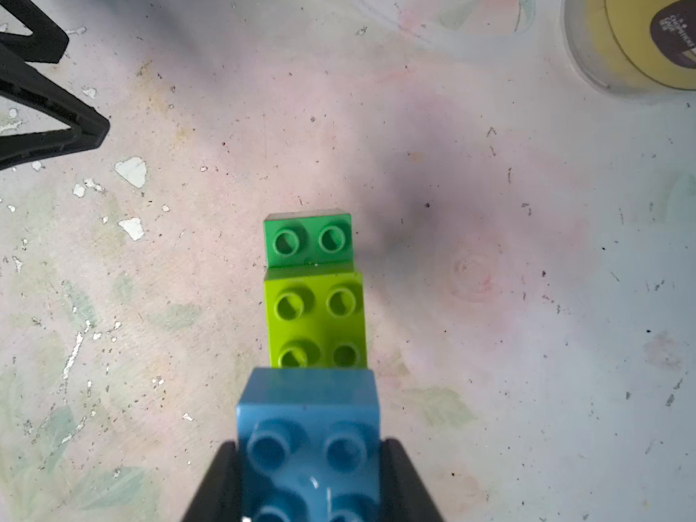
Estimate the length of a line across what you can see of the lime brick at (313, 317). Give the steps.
Real size ≈ 3.1 cm
Edges: (267, 320), (364, 314)
Apparent size = √((364 − 267)² + (320 − 314)²) = 97 px
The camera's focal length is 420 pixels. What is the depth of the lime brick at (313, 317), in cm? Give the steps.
Distance from the camera = focal length × real size / apparent size = 420 × 3.1 / 97 = 13.4 cm
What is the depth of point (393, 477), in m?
0.08
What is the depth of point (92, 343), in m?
0.29
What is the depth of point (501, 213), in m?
0.29
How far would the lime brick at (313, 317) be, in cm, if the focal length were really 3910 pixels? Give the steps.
Distance from the camera = focal length × real size / apparent size = 3910 × 3.1 / 97 = 125.0 cm
